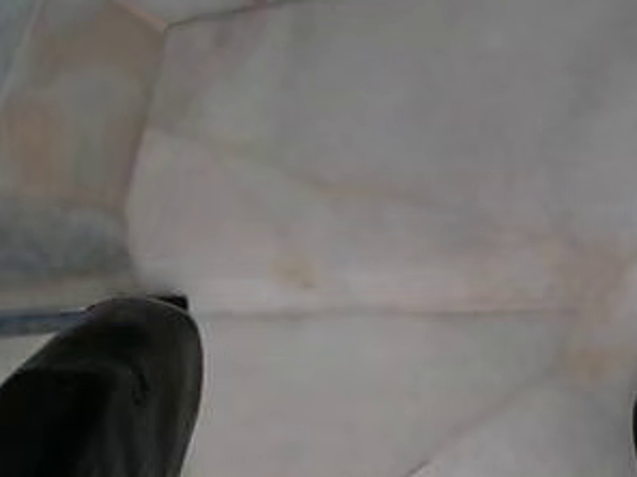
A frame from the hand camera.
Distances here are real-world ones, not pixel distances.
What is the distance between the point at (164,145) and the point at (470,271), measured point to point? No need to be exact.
The actual distance between the point at (164,145) and the point at (470,271) is close to 27 centimeters.
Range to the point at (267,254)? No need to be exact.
The picture puts the point at (267,254) at a depth of 70 centimeters.
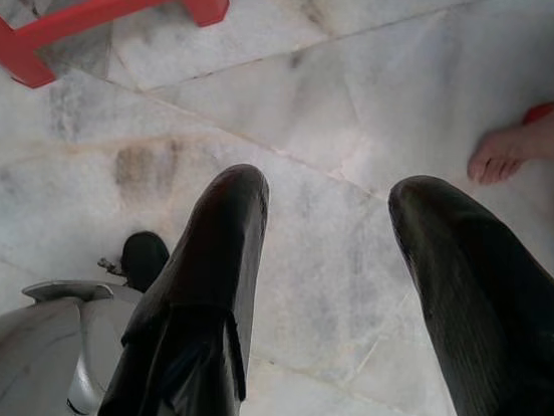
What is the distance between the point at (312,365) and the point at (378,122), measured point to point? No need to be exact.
The actual distance between the point at (312,365) and the point at (378,122) is close to 42 centimeters.
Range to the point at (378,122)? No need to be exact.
The picture puts the point at (378,122) at a depth of 67 centimeters.
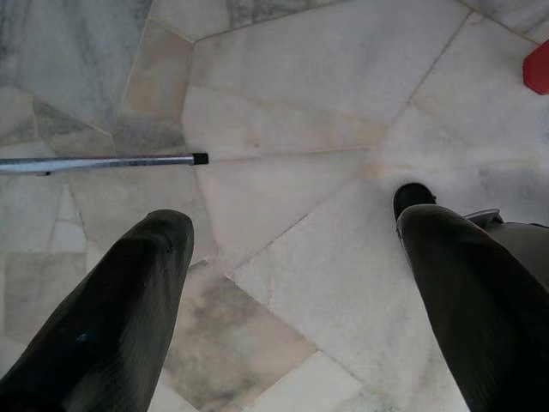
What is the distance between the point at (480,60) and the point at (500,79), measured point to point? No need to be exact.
The actual distance between the point at (480,60) and the point at (500,79) is close to 4 centimeters.
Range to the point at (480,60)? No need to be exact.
The picture puts the point at (480,60) at a depth of 56 centimeters.
